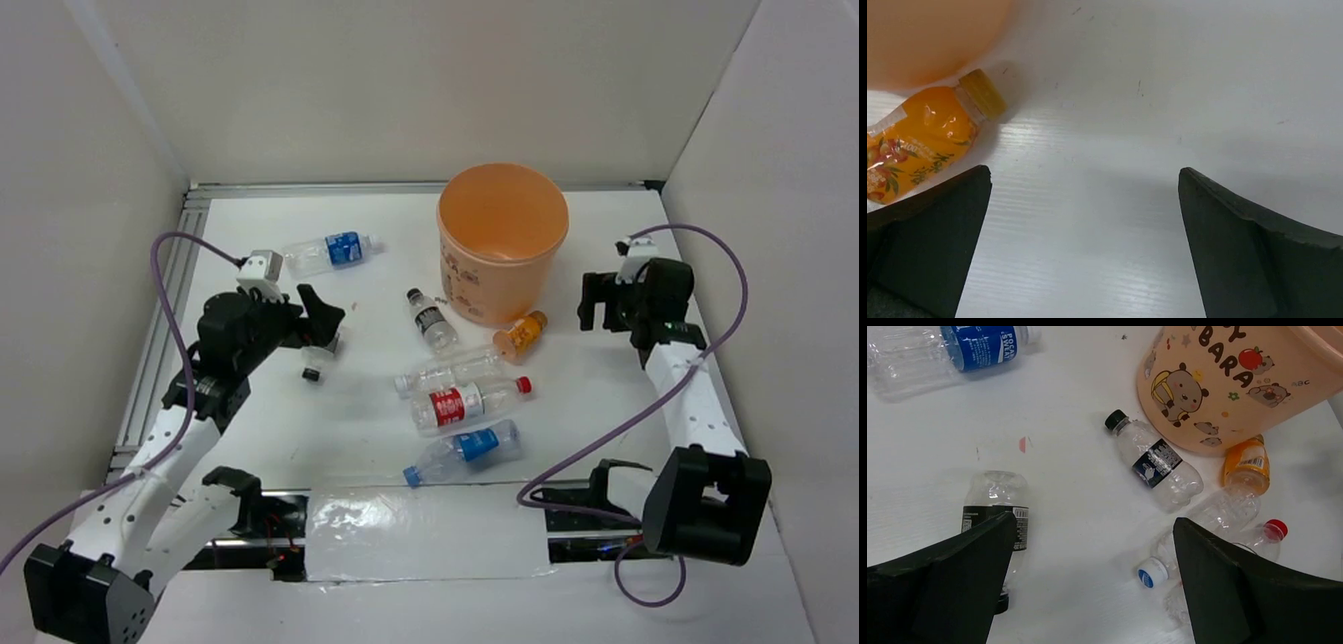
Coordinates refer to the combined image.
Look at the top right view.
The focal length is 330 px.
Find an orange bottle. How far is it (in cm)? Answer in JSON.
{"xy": [908, 143], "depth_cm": 22.3}
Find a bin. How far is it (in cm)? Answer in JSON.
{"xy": [912, 0], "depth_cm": 16.4}
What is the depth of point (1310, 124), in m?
0.268
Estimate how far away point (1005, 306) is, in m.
0.274
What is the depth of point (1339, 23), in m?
0.271
